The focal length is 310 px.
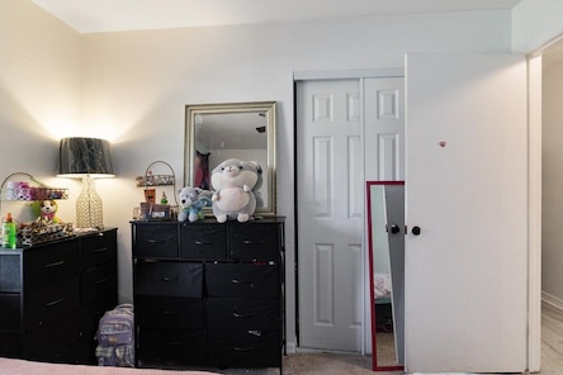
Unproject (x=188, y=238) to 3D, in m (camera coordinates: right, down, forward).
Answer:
(-0.59, 0.33, 2.03)

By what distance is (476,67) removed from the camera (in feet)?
6.52

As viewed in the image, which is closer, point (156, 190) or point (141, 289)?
point (141, 289)

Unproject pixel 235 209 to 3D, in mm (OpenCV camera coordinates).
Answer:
(-300, 148, 2069)

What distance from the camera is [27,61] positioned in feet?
6.74

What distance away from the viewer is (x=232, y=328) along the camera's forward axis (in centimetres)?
201

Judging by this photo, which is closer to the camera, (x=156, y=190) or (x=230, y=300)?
(x=230, y=300)

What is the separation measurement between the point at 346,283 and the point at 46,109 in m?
2.45

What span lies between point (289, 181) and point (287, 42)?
1.03m

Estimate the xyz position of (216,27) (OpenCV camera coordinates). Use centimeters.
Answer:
(-49, -121, 239)

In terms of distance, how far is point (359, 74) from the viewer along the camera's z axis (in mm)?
2281

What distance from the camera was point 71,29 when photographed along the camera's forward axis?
2.42 m

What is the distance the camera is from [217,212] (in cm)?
211

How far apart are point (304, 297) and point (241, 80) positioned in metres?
1.69

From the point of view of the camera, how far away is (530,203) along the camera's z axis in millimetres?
1978

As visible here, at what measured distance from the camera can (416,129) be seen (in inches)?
79.0

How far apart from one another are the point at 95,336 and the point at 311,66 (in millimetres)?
2417

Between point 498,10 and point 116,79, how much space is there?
112 inches

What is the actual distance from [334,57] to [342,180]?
2.97ft

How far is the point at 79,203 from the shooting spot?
7.64ft
